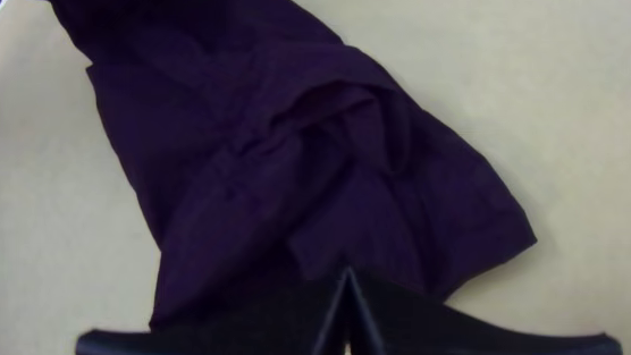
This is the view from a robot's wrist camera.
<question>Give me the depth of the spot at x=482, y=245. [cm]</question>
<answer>20.7 centimetres</answer>
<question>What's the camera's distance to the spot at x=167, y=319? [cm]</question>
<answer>22.3 centimetres</answer>
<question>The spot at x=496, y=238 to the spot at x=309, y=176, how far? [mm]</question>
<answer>114 millimetres</answer>
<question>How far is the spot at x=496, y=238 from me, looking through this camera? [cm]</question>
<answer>20.7 centimetres</answer>
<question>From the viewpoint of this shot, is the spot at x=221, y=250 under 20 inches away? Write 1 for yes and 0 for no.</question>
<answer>1</answer>
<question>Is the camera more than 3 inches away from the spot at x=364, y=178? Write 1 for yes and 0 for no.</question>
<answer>1</answer>
